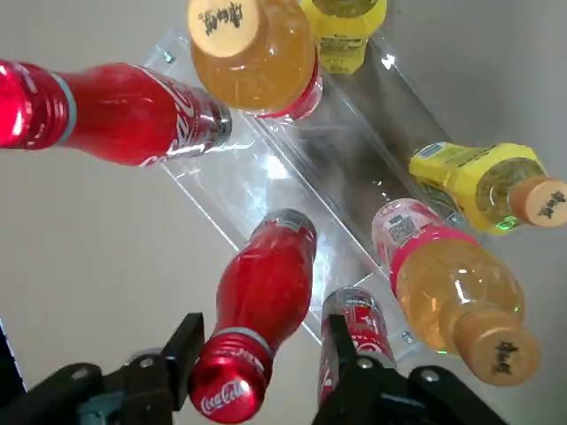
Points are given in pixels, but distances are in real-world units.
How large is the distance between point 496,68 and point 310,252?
320 millimetres

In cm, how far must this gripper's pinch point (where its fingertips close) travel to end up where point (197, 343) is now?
3.3

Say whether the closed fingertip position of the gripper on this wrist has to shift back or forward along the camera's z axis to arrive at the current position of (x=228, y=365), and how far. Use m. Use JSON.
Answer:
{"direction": "back", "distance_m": 0.038}

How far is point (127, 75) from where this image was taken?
0.503 ft

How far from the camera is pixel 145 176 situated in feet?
1.493

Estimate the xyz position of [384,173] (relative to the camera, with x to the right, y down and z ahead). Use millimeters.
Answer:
(121, -53, 416)

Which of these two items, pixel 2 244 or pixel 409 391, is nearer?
pixel 409 391

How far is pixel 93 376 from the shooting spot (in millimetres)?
101

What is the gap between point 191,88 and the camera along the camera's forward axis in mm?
213

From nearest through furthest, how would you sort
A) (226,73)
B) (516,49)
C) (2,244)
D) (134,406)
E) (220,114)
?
(134,406)
(226,73)
(220,114)
(516,49)
(2,244)

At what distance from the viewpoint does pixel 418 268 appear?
0.670ft

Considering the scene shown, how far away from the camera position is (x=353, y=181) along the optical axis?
422 millimetres

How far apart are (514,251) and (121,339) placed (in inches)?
22.01

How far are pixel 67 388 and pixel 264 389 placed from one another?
61 millimetres

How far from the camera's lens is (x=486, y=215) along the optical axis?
24.1 cm

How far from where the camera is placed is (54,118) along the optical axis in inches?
4.44

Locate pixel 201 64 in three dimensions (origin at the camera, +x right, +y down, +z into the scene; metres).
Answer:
(-0.039, -0.072, 0.161)

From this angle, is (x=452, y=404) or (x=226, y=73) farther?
(x=226, y=73)

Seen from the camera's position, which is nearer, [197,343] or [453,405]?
[453,405]

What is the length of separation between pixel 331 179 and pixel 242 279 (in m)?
0.279

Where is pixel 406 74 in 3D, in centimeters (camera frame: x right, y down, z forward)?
(13.8, -16.3, 38.9)

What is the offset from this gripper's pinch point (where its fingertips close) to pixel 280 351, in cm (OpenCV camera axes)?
(0.2, 14.1, 33.6)

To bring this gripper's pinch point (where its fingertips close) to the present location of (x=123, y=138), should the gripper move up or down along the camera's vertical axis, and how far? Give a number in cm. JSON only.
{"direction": "up", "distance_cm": 8.5}

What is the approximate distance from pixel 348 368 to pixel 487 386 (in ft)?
1.581

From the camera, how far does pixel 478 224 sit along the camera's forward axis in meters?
0.253

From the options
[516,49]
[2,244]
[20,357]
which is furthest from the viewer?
[20,357]

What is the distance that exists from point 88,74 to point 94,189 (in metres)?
0.377
